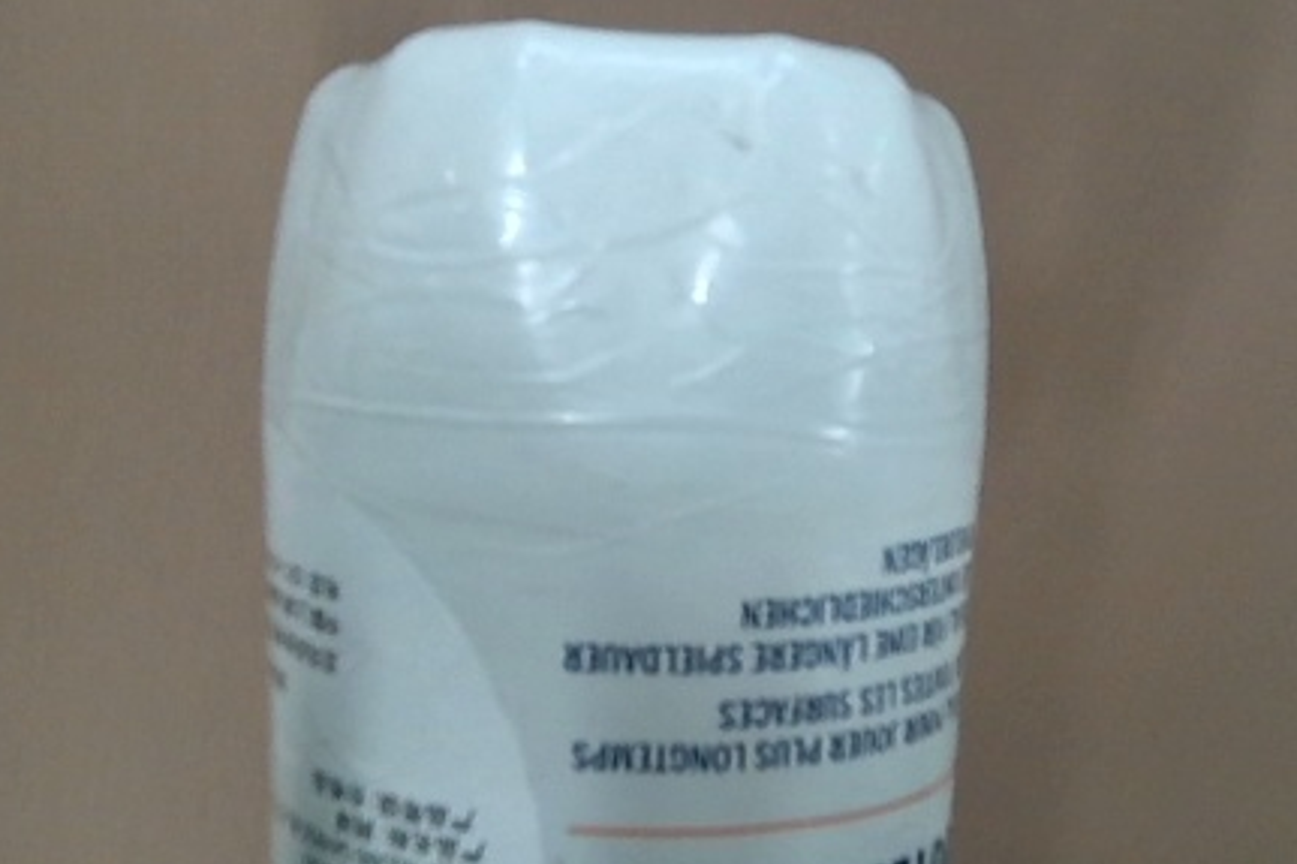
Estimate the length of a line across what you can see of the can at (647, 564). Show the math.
Physical span ~ 6.4 cm
Edge pixels: (269, 564), (970, 564)
Apparent span = 970 - 269 = 701 px
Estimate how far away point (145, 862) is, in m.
0.213
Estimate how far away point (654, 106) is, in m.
0.097
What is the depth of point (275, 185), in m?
0.189
